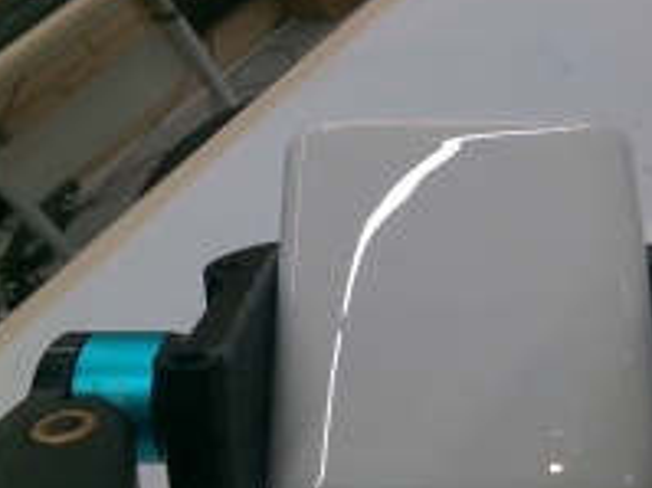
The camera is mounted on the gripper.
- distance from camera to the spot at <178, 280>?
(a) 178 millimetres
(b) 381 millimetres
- b
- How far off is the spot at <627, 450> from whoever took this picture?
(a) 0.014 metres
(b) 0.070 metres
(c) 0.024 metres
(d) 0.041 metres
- b
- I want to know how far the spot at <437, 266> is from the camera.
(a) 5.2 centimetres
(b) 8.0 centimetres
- b
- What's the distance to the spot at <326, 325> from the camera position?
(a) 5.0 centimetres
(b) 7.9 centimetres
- b
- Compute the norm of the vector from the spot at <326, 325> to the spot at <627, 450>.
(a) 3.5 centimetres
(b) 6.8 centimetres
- a
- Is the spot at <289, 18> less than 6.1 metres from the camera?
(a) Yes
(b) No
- a
